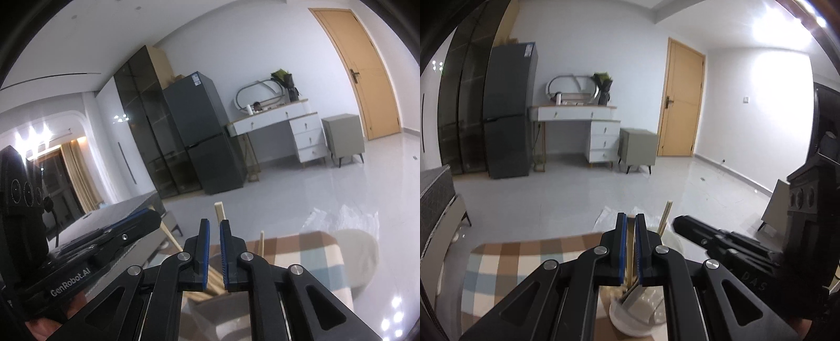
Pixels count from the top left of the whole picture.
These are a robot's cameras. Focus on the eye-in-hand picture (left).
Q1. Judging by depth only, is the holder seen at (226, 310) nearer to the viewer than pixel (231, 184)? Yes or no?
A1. yes

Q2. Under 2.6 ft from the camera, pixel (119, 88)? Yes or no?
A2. no

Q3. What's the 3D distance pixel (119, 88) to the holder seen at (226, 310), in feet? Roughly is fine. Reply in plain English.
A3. I'd say 9 ft.

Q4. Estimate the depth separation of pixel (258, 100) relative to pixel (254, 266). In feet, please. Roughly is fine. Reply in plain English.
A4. Pixel (258, 100) is 6 ft farther back.

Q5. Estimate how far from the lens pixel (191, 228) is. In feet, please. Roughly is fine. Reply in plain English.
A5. The camera is 5 ft from pixel (191, 228).

